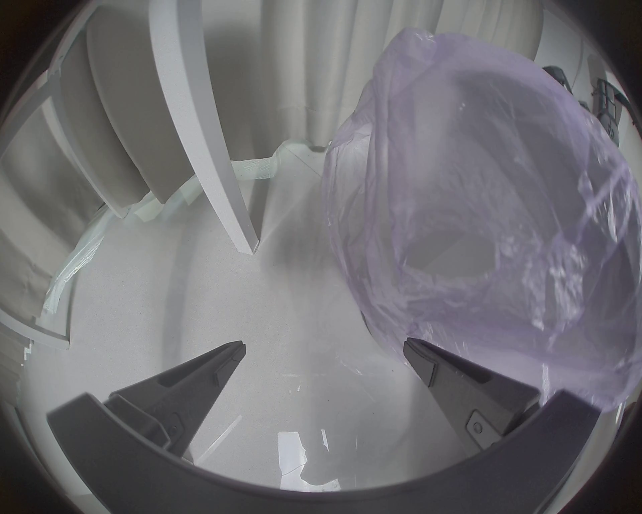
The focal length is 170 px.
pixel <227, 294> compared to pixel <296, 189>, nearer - pixel <227, 294>
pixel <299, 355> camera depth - 19 centimetres
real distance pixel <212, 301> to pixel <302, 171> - 31 centimetres
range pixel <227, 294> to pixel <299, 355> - 12 centimetres
